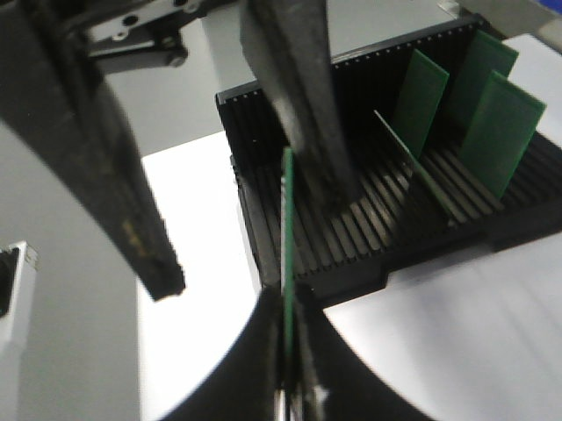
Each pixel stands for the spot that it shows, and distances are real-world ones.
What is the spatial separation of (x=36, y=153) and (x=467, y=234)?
294 mm

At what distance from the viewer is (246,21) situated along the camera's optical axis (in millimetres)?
112

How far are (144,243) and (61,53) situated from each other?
0.147 ft

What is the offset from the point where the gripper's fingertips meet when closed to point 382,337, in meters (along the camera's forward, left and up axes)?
(0.188, -0.070, -0.064)

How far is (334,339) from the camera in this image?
85 millimetres

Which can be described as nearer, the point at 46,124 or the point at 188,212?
the point at 46,124

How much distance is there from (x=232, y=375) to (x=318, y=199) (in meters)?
0.059

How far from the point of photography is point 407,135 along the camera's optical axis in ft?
1.299

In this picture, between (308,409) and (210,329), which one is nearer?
(308,409)

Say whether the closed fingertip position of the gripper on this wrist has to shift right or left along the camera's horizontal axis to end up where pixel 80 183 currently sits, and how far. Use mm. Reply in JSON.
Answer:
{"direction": "left", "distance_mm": 46}

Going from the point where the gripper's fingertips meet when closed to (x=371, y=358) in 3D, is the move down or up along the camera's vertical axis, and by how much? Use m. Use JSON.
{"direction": "down", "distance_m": 0.076}

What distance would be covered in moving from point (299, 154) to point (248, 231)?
0.251 m

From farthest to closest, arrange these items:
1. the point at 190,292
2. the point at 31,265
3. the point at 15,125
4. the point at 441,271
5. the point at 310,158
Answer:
the point at 31,265 → the point at 190,292 → the point at 441,271 → the point at 310,158 → the point at 15,125

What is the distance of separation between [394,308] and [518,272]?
0.305ft

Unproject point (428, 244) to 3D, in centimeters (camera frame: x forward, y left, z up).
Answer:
(31.4, -10.8, -3.2)

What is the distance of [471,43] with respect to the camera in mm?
388

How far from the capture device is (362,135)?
42.0cm

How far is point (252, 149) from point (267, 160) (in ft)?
0.064

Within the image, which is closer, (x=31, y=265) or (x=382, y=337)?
(x=382, y=337)

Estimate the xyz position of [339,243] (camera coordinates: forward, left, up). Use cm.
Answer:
(32.6, -4.6, -3.2)

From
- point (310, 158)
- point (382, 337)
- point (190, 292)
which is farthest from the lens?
point (190, 292)

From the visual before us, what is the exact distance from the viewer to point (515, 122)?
0.300 metres

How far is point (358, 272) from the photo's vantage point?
317 millimetres

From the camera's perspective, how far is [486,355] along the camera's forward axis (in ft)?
0.928

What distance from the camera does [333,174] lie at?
11.4cm

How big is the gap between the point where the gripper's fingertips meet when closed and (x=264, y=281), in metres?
0.197

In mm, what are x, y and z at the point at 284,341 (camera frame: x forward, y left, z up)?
(91, -1, -30)
